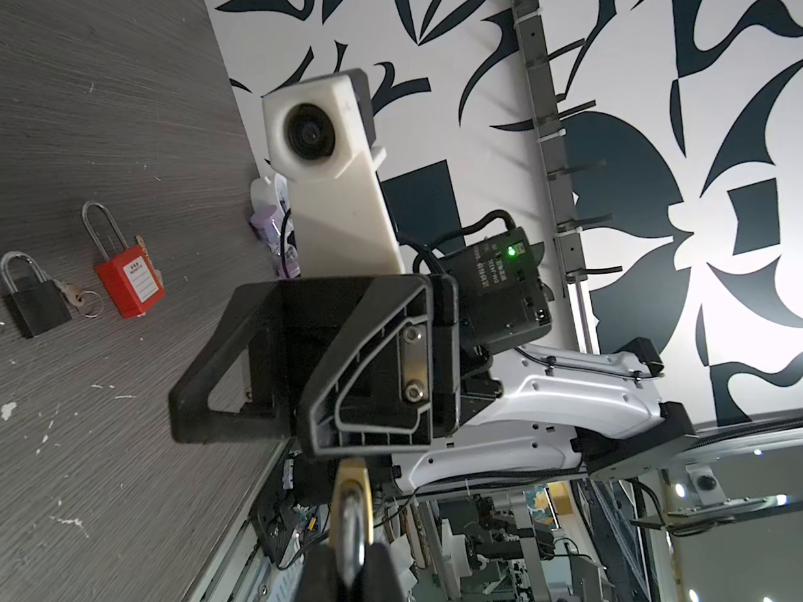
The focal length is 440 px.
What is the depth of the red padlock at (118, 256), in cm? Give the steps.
True size ≈ 3.9 cm
Edges: (95, 268), (140, 245)
Apparent size = √((140 − 95)² + (268 − 245)²) = 51 px
Depth = focal length × true size ÷ apparent size = 440 × 3.9 ÷ 51 = 33.6 cm
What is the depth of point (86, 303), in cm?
32.6
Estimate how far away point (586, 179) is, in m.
0.675
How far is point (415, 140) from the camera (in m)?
0.710
